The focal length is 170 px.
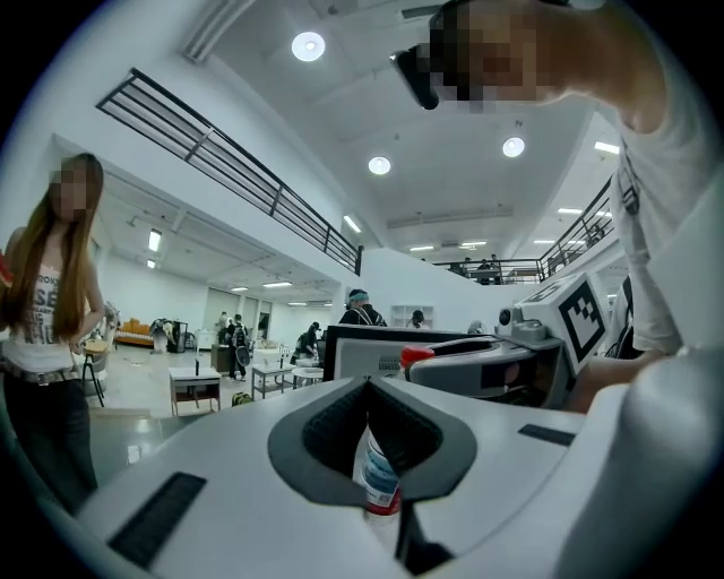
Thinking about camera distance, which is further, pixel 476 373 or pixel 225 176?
pixel 225 176

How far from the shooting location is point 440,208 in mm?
4726

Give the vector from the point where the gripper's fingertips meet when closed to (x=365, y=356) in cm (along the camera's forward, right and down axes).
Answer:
(20.4, -0.6, 7.0)

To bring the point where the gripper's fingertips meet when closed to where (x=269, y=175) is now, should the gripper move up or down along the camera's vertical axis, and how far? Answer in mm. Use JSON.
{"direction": "up", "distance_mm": 1940}

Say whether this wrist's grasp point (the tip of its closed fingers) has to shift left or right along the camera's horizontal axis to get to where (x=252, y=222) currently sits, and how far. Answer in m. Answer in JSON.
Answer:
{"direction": "left", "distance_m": 1.515}

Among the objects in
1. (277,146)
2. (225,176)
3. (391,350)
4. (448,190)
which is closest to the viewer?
(391,350)

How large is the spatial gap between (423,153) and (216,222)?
424.3cm

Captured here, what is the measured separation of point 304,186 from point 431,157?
2965 millimetres

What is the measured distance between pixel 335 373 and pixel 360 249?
4799 millimetres

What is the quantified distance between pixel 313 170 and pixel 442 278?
3888 millimetres

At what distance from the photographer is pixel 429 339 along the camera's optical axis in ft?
1.068

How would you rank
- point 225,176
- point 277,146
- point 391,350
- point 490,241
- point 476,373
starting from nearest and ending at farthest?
1. point 476,373
2. point 391,350
3. point 225,176
4. point 277,146
5. point 490,241

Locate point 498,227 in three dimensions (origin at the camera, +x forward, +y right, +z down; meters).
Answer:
(4.834, 4.603, -2.210)

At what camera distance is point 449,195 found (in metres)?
4.195

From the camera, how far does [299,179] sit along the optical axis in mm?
2919

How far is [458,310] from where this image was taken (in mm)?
3573

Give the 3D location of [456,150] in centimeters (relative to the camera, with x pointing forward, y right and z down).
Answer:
(295.3, 207.4, -319.4)

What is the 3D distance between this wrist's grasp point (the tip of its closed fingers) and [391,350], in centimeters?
22.2

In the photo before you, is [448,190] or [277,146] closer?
[277,146]

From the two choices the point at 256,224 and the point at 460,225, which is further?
the point at 460,225

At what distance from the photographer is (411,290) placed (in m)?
4.008

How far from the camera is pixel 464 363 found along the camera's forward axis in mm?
106

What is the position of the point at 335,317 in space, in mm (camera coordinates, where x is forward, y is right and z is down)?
(3782, -656, 573)

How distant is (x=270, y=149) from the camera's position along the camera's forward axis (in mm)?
2255

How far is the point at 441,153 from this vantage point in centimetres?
310.1

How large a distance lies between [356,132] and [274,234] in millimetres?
2910

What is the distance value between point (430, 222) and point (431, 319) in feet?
11.363
